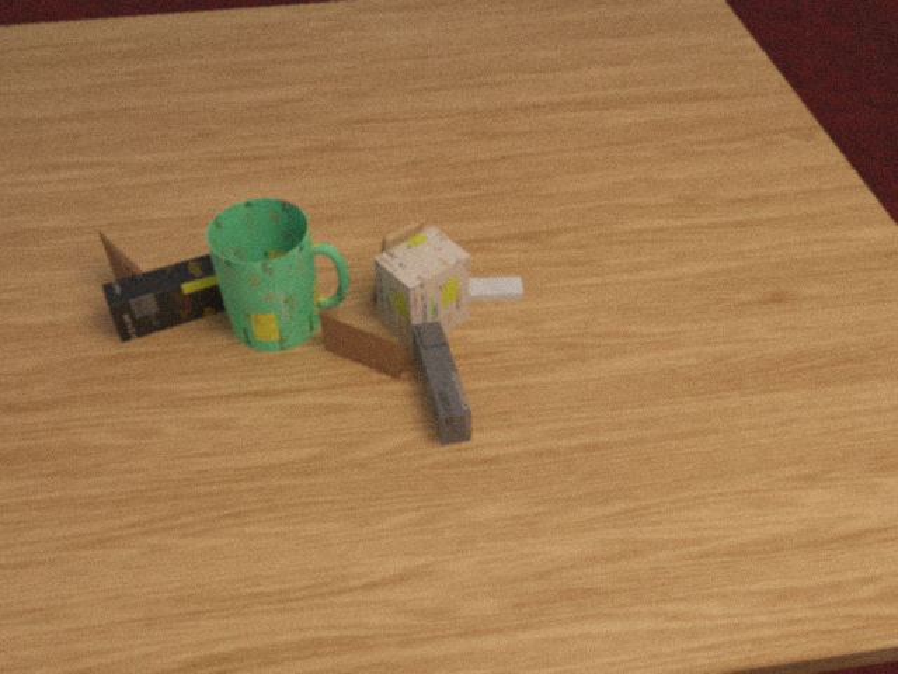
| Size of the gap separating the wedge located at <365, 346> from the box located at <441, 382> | 0.2 inches |
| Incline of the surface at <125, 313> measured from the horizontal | 90° |
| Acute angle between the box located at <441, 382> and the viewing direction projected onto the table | 13° |
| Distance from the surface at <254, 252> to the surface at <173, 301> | 3.5 inches |
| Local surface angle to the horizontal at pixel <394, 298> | 90° |
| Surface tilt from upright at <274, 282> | 1° |
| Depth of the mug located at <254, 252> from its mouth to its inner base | 4.3 inches |
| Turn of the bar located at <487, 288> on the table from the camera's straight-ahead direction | 88° |
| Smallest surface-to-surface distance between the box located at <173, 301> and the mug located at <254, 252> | 0.2 inches |
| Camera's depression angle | 46° |
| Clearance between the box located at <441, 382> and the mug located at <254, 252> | 2.8 inches |
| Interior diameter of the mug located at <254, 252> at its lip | 3.4 inches |
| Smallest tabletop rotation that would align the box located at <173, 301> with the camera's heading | 65° |
